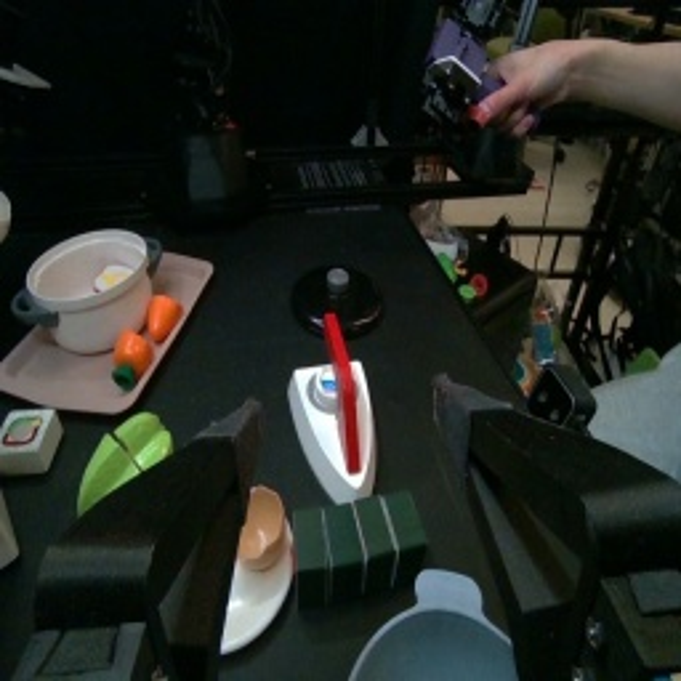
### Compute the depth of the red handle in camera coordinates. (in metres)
It's about 0.326 m away.

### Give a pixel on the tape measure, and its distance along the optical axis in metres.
I can't tell, because I don't see any tape measure.

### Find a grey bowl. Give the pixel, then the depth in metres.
(437, 637), 0.237 m

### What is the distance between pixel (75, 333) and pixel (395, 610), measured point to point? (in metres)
My estimate is 0.368 m.

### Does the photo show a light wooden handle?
No

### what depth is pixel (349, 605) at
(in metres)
Estimated at 0.297 m.

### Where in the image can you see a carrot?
(160, 315)

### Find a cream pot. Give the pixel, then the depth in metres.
(86, 277), 0.485 m

